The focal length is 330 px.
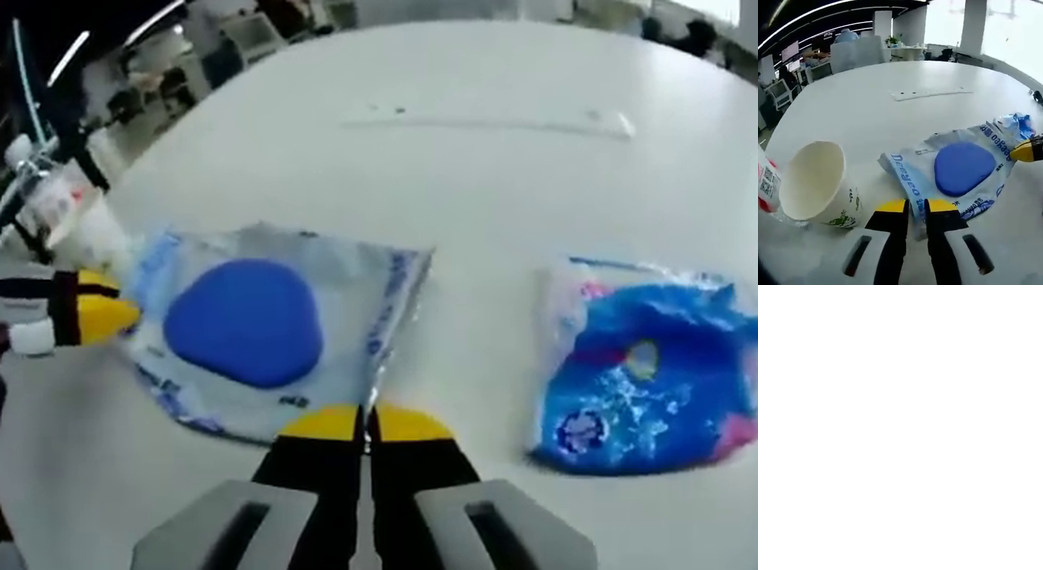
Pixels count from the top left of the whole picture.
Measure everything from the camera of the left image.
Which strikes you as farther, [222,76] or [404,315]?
[222,76]

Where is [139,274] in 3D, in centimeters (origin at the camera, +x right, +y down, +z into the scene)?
(-18.1, -0.5, 19.9)

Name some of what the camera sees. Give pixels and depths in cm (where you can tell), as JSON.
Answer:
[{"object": "blue packet", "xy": [648, 371]}, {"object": "bag", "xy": [363, 317], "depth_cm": 16.2}]

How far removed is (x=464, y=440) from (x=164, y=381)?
0.167m

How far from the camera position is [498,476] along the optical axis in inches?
4.35

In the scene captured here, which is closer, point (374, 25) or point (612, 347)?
point (612, 347)

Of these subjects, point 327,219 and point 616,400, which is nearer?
point 616,400

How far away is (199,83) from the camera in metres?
2.978

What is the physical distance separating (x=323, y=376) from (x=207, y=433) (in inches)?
2.93

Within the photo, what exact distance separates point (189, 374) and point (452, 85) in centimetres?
37.7

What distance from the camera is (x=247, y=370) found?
151 mm

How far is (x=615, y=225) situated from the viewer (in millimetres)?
166

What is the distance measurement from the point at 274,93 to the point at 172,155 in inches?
7.55

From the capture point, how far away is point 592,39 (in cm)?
41.4

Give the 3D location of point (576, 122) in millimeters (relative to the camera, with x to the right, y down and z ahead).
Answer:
(189, -146, 237)

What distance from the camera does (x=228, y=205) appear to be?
10.32 inches

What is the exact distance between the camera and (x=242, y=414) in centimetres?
14.2

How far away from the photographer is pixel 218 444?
13.9 cm
